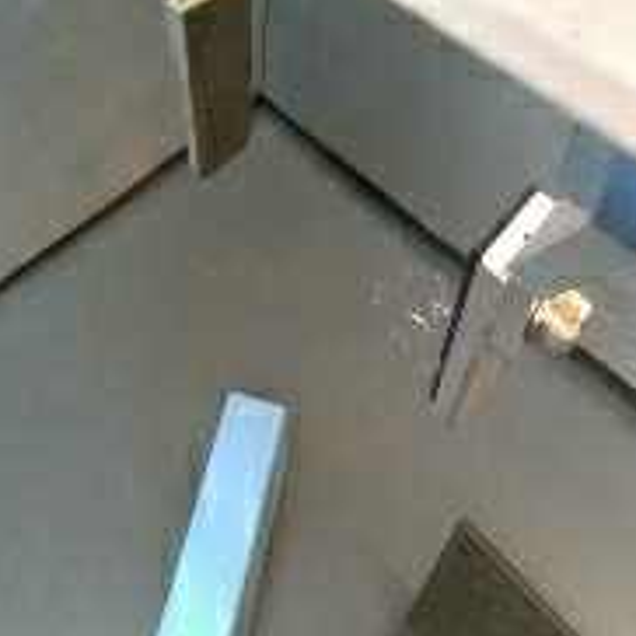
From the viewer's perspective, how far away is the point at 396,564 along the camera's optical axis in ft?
0.774

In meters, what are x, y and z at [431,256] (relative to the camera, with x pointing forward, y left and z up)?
(0.332, -0.067, 0.027)

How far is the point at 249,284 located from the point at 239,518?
0.440 ft

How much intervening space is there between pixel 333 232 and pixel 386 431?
0.359 ft

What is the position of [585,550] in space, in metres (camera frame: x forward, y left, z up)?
(0.243, -0.119, -0.078)

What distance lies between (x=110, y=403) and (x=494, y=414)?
194 millimetres

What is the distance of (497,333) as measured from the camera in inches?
4.48

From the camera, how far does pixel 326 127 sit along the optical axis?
1.213 ft

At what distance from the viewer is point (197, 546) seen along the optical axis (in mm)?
194

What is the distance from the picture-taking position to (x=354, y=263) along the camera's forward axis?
0.327 m

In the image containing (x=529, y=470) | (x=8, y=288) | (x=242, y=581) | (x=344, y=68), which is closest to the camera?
(x=242, y=581)

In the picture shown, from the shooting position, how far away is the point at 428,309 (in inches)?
12.25

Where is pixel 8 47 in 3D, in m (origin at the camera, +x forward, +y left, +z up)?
(0.301, 0.172, 0.113)

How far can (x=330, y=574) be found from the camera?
0.761ft

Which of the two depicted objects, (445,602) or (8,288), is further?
(8,288)

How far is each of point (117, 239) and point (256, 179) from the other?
9.3 centimetres

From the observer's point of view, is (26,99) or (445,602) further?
(26,99)

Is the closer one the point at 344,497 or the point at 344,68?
the point at 344,497

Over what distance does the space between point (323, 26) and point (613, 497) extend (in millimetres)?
275

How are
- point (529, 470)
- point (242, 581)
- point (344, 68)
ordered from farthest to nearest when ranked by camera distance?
point (344, 68), point (529, 470), point (242, 581)

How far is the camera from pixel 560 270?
0.340 ft

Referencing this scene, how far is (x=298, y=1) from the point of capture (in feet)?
1.264

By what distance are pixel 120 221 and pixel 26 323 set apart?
7.4 cm
